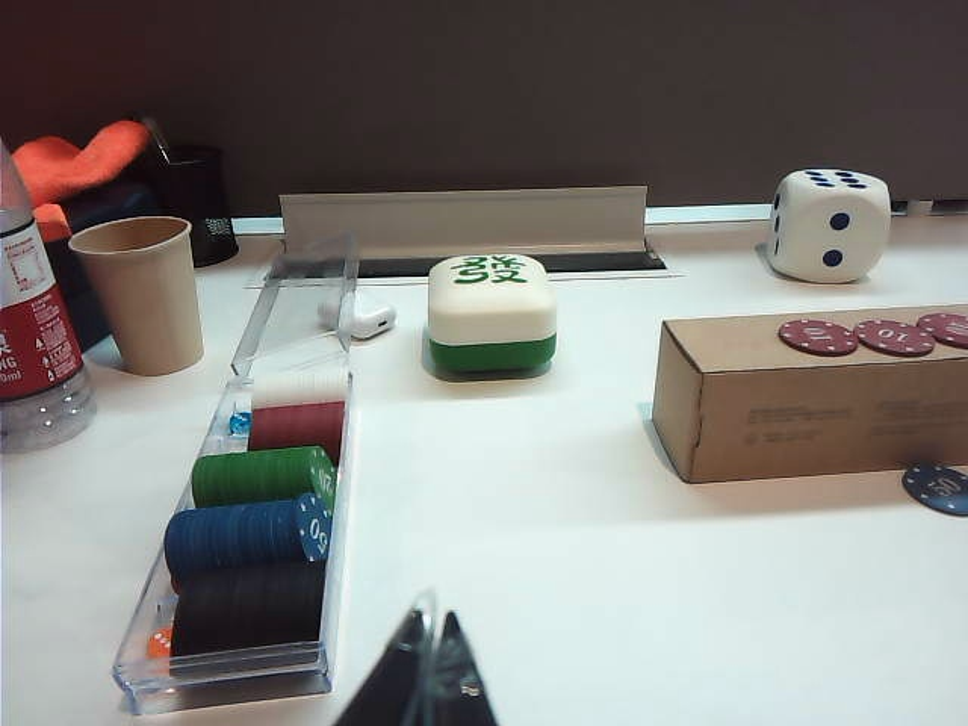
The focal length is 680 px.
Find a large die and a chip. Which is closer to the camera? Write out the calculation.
Large die: pixel (832, 212), depth ≈ 57.6 cm
Chip: pixel (888, 336), depth ≈ 36.3 cm
Compare the depths: 36.3 < 57.6
Closer to the camera: chip
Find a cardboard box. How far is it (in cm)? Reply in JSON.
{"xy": [747, 407], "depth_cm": 34.9}
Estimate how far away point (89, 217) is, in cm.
50.7
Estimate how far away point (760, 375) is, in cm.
34.2
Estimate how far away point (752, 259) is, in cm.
66.1
